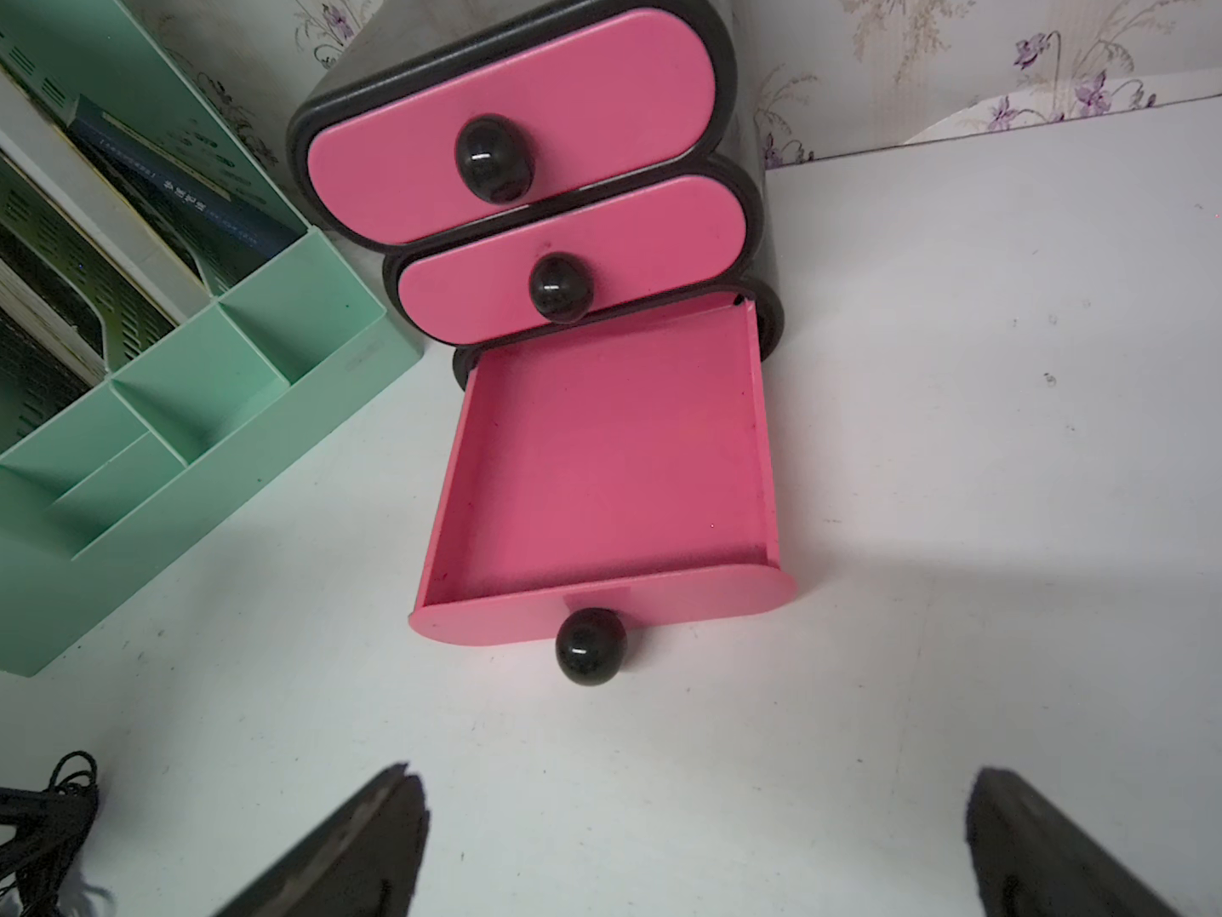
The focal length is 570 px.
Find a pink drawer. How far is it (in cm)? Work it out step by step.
Pixel: (665, 237)
Edge pixels: (403, 313), (757, 211)
Size in the image = √((757 − 403)² + (313 − 211)²) = 368 px
Physical size ≈ 18.8 cm
Distance = focal length × physical size ÷ size in the image = 570 × 18.8 ÷ 368 = 29.1 cm
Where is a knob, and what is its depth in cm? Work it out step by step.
Pixel: (494, 163)
Edge pixels: (458, 171), (527, 149)
Size in the image = √((527 − 458)² + (171 − 149)²) = 72 px
Physical size ≈ 2.8 cm
Distance = focal length × physical size ÷ size in the image = 570 × 2.8 ÷ 72 = 22.2 cm
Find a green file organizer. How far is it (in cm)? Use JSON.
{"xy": [52, 535], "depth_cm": 36.6}
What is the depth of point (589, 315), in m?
0.308
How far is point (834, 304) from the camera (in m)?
0.350
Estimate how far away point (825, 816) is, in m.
0.210
